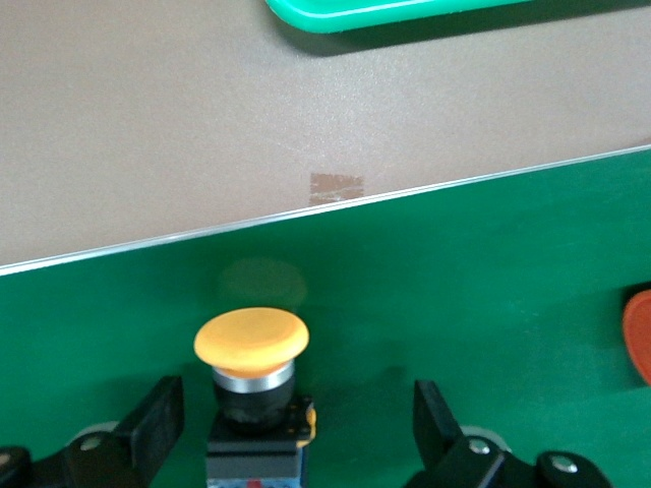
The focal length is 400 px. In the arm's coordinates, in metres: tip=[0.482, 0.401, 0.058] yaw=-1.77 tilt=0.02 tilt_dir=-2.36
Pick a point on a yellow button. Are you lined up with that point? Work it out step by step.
Yellow button: pixel (253, 366)
Where the gripper would land: (302, 389)
Error right in the image: about -0.015 m
Error up in the image: about 0.024 m
Image right, in the arm's axes = (cos(yaw), sin(yaw)) = (cos(-1.77), sin(-1.77)) = (-0.198, -0.980)
Image up, in the arm's axes = (-sin(yaw), cos(yaw)) = (0.980, -0.198)
Move = error right * image right + error up * image up = -0.015 * (-0.198, -0.980) + 0.024 * (0.980, -0.198) = (0.026, 0.010) m
Goal = tip + move = (0.482, 0.401) + (0.026, 0.010) = (0.508, 0.411) m
Length of the move = sqrt(0.026^2 + 0.010^2) = 0.028 m
Lined up (within 0.02 m)? 0.028 >= 0.02, so no
